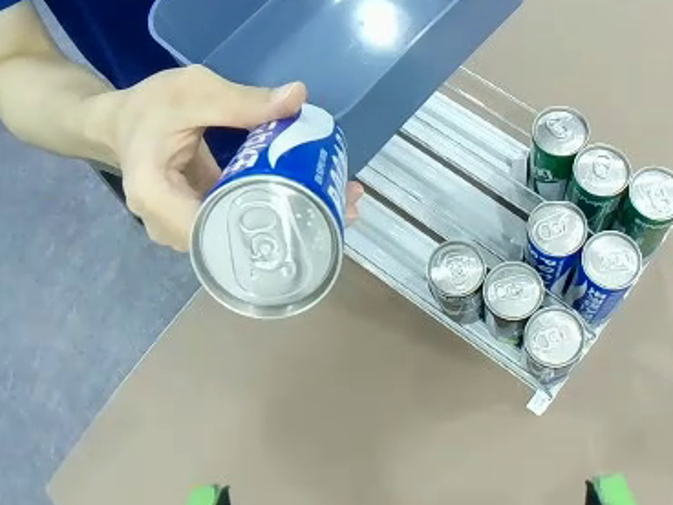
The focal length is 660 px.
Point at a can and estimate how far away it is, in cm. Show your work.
Location: (267, 233)
Edge pixels: (201, 207), (342, 214)
Span in pixels = sqrt((342 - 201)^2 + (214 - 207)^2) = 141 px
Actual span: about 4.8 cm
Distance from the camera = focal length * actual span / span in pixels = 660 * 4.8 / 141 = 22.5 cm
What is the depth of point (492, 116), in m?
0.73
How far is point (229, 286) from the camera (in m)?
0.22
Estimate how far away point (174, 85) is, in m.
0.29
